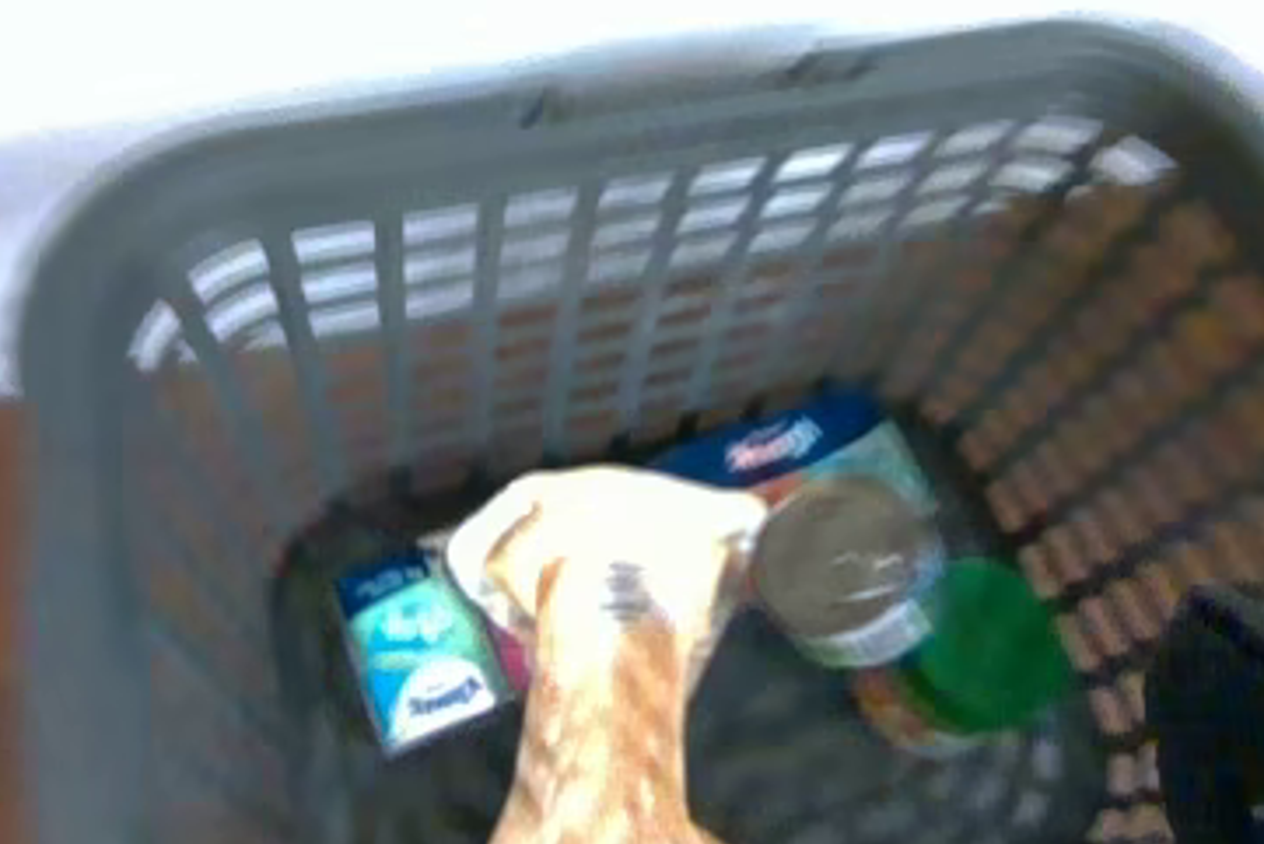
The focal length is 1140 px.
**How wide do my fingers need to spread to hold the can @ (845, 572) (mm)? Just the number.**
77

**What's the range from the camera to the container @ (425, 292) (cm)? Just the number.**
42.0

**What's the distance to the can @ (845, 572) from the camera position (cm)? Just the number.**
47.1

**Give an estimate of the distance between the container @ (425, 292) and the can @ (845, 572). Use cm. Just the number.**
21.0

